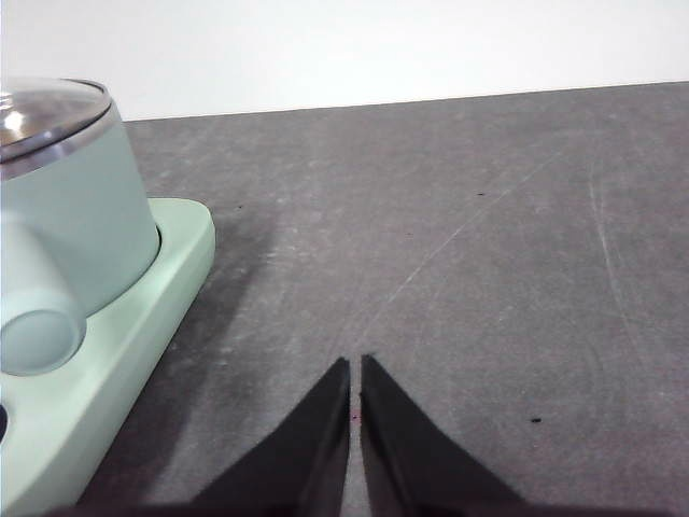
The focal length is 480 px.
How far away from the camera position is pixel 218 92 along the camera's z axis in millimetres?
703

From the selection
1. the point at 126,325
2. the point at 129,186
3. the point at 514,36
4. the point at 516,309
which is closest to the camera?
the point at 126,325

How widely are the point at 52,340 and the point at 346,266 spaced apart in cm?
22.8

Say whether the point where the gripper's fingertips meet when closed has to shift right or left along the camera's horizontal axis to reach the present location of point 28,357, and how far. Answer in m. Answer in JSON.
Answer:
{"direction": "left", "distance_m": 0.106}

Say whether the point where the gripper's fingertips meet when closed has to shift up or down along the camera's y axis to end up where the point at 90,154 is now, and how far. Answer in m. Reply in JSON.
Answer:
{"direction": "up", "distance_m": 0.080}

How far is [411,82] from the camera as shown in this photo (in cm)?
66.8

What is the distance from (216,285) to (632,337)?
0.902 feet

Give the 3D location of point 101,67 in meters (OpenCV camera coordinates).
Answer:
(-0.360, -0.272, 0.698)

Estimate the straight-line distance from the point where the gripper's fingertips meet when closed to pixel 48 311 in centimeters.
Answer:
10.6

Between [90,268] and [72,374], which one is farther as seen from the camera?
[90,268]

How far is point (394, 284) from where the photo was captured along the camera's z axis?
34.2cm

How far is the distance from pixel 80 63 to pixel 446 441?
798mm

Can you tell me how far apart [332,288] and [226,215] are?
159 millimetres

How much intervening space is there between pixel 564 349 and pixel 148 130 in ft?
2.032

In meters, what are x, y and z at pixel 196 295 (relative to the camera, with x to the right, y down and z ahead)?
(-0.104, 0.026, 0.322)

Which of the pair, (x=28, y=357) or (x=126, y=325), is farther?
(x=126, y=325)

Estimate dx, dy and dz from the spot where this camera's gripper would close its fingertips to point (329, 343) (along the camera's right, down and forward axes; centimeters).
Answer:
(-1.5, 2.4, 17.7)

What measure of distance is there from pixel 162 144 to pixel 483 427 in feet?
1.788

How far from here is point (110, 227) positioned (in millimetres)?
254

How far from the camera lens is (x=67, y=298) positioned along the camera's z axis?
0.165 metres

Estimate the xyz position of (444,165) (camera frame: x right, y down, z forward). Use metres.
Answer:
(0.094, -0.095, 0.500)

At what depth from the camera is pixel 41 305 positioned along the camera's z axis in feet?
0.514

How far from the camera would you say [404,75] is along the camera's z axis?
0.664 metres

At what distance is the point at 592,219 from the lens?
1.269 ft

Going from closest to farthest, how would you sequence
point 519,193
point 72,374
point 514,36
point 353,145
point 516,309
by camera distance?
point 72,374, point 516,309, point 519,193, point 353,145, point 514,36

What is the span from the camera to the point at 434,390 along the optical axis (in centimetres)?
26.2
